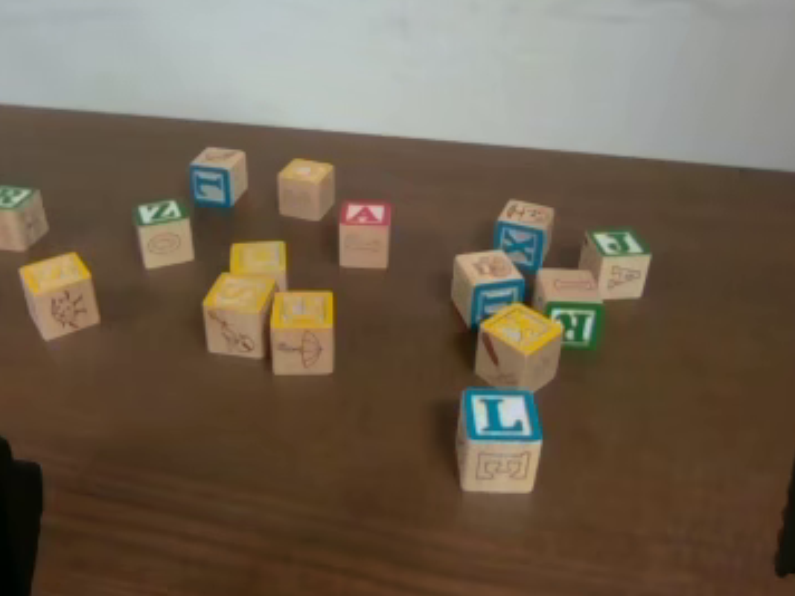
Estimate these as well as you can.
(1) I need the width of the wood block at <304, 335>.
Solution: It's about 0.030 m across.
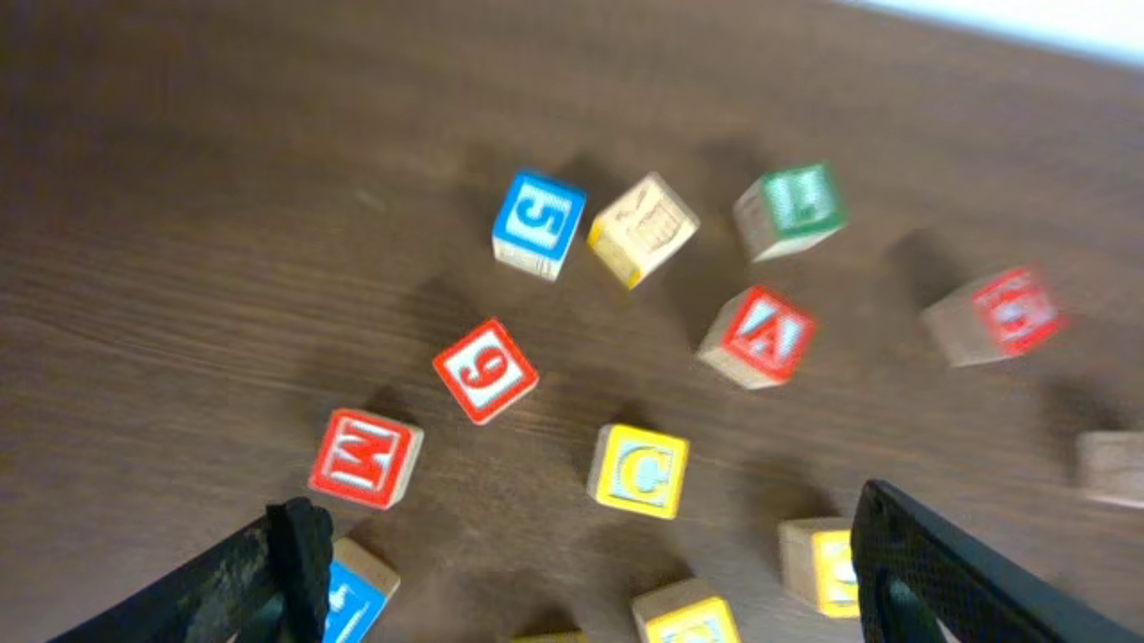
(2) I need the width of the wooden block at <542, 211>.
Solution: It's about 0.031 m across.
